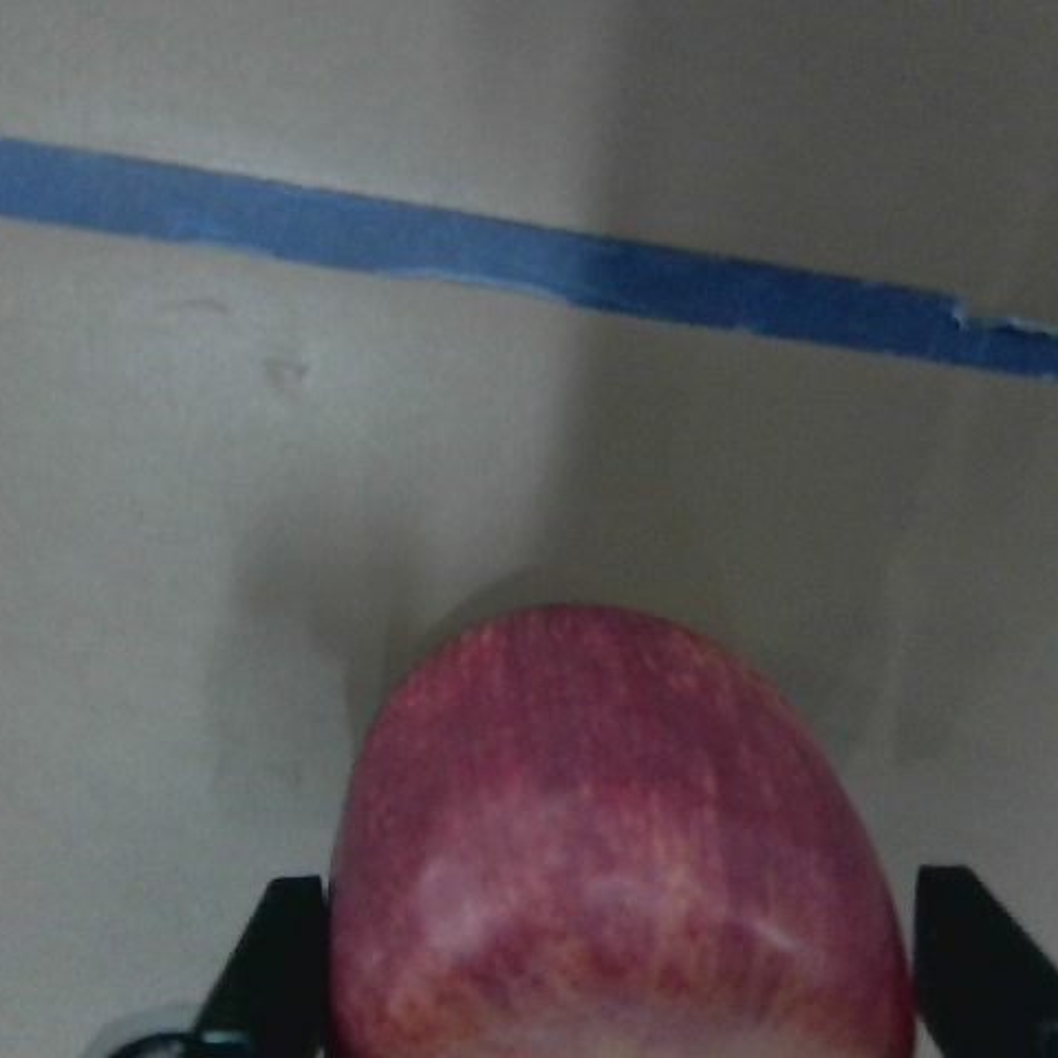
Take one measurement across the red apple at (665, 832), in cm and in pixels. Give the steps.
Actual size: about 6.9 cm
Edges: (340, 832), (862, 832)
Size in the image = 862 - 340 = 522 px
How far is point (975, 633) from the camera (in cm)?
16.7
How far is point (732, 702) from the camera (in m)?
0.141
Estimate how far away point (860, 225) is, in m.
0.143
